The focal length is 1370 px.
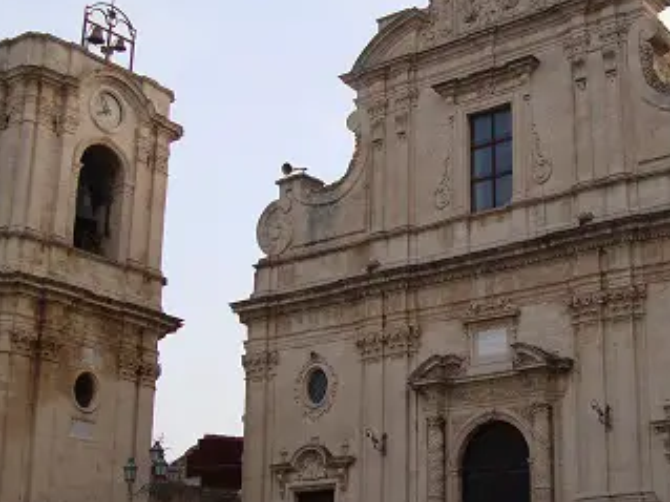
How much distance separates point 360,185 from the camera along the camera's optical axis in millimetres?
27821

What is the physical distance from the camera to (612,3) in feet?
80.5

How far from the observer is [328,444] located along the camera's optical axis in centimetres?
2640

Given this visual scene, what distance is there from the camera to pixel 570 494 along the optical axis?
22807 millimetres

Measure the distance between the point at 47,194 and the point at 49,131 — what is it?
4.80ft

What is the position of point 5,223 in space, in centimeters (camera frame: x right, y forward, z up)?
(-730, 3071, 60)

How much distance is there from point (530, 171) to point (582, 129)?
1.25 m

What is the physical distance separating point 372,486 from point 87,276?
32.2ft

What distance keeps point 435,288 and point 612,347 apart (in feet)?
12.9

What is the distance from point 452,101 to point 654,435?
7.91 metres

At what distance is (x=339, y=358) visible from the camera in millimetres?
26854

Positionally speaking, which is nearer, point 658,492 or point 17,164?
point 658,492

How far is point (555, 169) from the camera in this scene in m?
24.8

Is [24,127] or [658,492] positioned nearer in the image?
[658,492]

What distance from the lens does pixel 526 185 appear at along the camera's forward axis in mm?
25020

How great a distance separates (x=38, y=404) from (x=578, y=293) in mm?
12568

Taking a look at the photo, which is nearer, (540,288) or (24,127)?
(540,288)

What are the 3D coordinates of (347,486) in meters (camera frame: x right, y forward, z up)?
(0.24, 25.79, -4.43)

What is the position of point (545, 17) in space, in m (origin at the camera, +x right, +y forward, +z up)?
(3.88, 25.37, 4.31)

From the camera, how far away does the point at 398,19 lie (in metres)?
27.8

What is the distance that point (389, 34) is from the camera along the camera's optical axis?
91.5 ft
